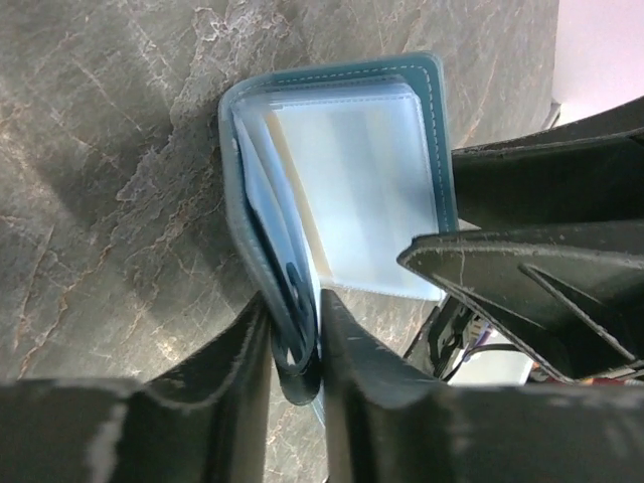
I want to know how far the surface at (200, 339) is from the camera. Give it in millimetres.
173mm
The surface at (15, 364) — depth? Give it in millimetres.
118mm
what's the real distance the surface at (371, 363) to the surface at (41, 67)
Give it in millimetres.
109mm
